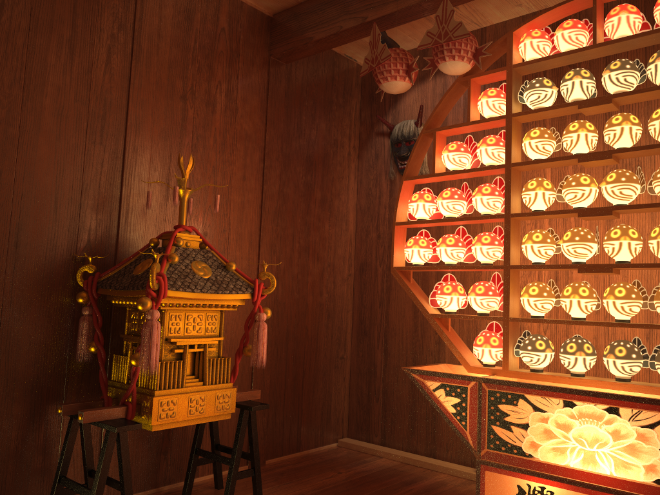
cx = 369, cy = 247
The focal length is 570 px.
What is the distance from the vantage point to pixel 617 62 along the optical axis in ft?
7.28

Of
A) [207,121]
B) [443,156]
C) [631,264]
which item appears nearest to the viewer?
[631,264]

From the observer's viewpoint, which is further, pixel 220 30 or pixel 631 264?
pixel 220 30

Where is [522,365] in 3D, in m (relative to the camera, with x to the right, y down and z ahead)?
(0.80, 0.62, 2.99)

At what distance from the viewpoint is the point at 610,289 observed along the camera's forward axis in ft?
7.07

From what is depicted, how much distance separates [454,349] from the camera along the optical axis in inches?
100

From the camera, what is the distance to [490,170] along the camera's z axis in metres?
2.53

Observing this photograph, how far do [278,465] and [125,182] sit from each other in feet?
5.56

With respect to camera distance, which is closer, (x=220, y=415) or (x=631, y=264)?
(x=631, y=264)

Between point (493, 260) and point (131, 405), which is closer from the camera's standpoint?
point (131, 405)

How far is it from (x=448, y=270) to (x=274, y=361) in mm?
1194

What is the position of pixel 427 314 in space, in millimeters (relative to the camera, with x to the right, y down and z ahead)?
(266, 310, 2651)

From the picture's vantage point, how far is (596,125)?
2.87 m

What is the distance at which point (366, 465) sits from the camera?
10.4ft

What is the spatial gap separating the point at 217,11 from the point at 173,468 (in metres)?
2.31

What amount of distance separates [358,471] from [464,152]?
1.77 m

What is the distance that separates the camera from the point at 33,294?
2257 millimetres

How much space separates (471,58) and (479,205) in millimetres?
626

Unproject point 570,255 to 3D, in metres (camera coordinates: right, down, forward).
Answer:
(0.80, 0.03, 2.27)

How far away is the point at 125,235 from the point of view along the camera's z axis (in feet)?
8.36

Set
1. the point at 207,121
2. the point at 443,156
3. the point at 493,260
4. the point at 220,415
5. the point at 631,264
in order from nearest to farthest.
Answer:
1. the point at 631,264
2. the point at 220,415
3. the point at 493,260
4. the point at 443,156
5. the point at 207,121

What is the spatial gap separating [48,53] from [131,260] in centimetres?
91

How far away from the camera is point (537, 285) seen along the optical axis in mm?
2341
